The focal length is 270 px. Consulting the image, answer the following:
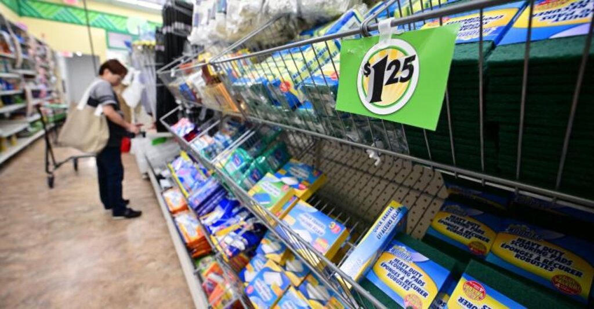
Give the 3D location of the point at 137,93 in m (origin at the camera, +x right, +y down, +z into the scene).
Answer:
(-2.25, -0.86, 3.77)

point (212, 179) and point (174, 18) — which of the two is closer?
point (212, 179)

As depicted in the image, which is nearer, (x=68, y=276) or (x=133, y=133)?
(x=68, y=276)

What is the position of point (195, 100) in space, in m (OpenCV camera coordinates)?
(-0.69, -0.37, 1.83)

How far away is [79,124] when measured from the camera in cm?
235

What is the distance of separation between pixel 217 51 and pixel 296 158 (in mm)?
872

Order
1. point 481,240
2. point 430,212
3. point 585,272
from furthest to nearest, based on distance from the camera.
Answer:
point 430,212, point 481,240, point 585,272

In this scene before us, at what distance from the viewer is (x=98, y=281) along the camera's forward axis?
1896mm

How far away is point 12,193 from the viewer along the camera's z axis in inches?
128

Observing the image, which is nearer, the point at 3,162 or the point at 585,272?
the point at 585,272

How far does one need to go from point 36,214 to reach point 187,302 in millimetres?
2309

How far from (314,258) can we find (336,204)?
49 cm

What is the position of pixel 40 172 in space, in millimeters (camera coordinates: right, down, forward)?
(-3871, 276, 4039)

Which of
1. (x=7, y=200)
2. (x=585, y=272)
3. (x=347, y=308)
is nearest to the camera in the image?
(x=585, y=272)

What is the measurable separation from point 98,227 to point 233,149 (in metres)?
2.12

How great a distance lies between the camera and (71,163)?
4.45m

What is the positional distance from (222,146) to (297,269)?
82 cm

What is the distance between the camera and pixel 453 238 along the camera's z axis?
70 cm

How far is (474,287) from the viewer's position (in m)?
0.52

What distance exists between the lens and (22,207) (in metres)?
2.92

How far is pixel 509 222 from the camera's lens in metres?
0.67

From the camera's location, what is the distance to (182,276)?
6.38 feet

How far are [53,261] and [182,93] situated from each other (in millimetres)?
1676
